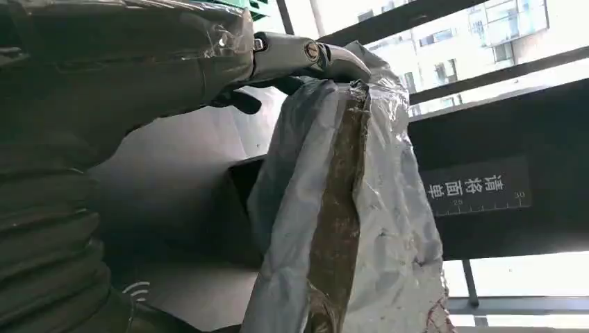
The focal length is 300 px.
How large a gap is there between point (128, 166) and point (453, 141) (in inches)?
10.94

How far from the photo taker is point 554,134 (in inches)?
9.70

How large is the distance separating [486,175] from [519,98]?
0.071 meters

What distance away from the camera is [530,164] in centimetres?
25.7

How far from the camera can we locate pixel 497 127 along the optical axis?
0.259m

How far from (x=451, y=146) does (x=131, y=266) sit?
0.930 ft

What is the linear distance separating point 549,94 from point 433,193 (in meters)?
0.123

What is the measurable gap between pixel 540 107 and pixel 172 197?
0.323 metres

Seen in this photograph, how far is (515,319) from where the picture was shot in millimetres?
1921

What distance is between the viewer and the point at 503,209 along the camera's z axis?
0.272 meters

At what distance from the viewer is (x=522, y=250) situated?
0.274 m

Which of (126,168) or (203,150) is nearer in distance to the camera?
(126,168)

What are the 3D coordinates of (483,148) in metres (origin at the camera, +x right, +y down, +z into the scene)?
(0.166, -0.017, 0.267)

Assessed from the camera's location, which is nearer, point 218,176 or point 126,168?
point 126,168

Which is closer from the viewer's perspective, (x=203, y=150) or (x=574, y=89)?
(x=574, y=89)

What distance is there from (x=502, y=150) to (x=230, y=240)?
0.939 ft

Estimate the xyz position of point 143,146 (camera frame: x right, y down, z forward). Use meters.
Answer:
(-0.128, -0.018, 0.242)

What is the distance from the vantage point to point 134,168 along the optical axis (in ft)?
0.748

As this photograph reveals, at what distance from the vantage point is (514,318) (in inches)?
75.75

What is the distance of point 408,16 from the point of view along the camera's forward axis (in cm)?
196.8

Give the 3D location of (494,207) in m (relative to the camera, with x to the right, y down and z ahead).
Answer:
(0.182, 0.037, 0.274)
